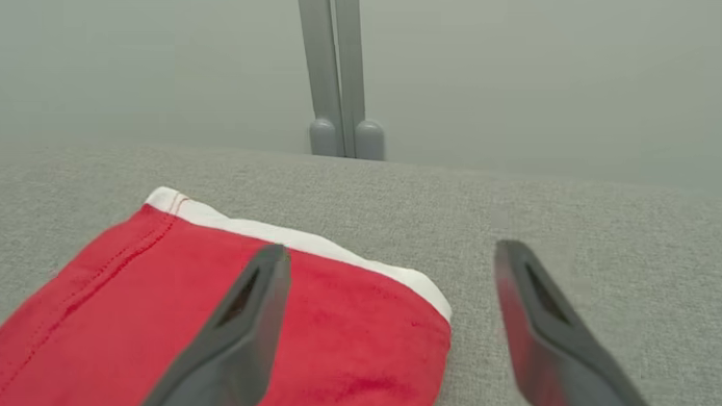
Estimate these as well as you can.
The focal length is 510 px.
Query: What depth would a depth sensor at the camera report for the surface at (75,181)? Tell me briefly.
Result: Maybe 38.0cm.
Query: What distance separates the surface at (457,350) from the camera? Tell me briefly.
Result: Roughly 23.5cm from the viewpoint.
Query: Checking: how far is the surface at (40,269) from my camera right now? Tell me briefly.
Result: Roughly 29.7cm.
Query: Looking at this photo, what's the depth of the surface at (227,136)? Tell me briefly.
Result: Close to 78.0cm.
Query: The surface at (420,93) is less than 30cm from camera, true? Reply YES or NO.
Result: NO
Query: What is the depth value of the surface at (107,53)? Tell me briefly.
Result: Close to 74.2cm.
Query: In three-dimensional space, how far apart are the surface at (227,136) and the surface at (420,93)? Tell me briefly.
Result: Best guess: 30.1cm.
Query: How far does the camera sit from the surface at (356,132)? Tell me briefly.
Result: Roughly 72.3cm.
